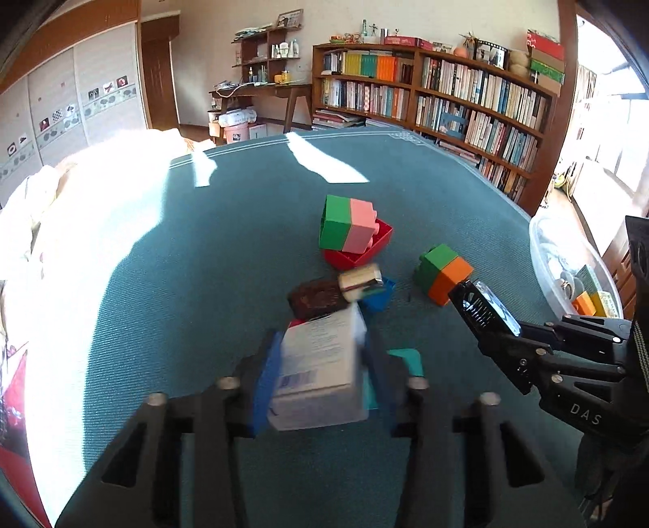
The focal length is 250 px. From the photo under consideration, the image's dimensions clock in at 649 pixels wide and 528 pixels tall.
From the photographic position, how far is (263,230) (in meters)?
0.26

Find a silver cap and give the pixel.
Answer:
[362, 281]

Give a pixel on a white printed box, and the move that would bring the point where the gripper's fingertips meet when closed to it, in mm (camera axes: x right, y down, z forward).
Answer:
[320, 365], offset (0, 7, -25)

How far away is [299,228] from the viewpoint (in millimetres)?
261

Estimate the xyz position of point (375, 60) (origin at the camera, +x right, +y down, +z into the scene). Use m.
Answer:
(0.358, -1.385, 1.173)

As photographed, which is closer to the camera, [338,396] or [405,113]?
[338,396]

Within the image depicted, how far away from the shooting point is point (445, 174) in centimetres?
38.7

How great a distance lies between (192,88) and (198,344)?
4558 mm

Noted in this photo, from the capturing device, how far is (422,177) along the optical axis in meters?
0.36

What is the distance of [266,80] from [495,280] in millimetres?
2493

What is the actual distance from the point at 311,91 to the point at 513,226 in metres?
1.87

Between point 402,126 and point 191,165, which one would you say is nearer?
point 191,165

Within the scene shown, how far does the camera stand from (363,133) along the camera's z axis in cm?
50.5

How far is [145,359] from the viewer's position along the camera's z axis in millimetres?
155

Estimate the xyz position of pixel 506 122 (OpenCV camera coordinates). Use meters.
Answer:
(0.996, -0.801, 0.871)

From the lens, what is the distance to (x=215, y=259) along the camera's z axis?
8.96 inches

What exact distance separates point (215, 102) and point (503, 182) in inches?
117.85

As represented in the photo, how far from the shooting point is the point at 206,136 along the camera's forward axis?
291.1cm

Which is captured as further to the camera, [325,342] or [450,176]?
[450,176]
